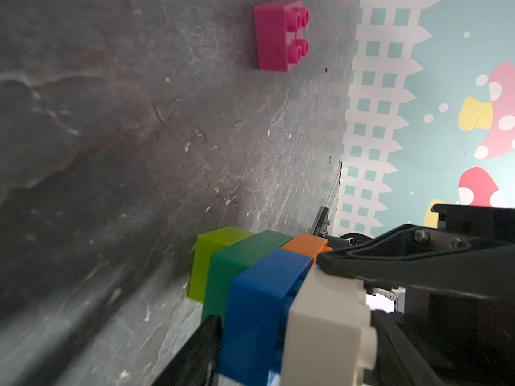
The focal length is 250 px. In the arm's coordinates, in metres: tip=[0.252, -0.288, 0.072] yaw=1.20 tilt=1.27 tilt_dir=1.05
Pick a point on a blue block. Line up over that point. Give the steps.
Blue block: pixel (253, 308)
Going straight down, the gripper lands at: (164, 287)
Offset right in the image ≈ -0.004 m
Offset up in the image ≈ 0.013 m, ignoring height (the point only appears below the landing spot because of the viewpoint)
Image right, in the arm's axes = (cos(yaw), sin(yaw)) = (cos(1.20), sin(1.20)) = (0.362, 0.932)
Image up, in the arm's axes = (-sin(yaw), cos(yaw)) = (-0.932, 0.362)
Move = offset right × image right + offset up × image up = -0.004 × (0.362, 0.932) + 0.013 × (-0.932, 0.362) = (-0.014, 0.001) m
Goal = tip + move = (0.252, -0.288) + (-0.014, 0.001) = (0.238, -0.287) m
Distance to move = √((-0.014)² + 0.001²) = 0.014 m
Lined up already (within 0.02 m)? 0.014 < 0.02, so yes
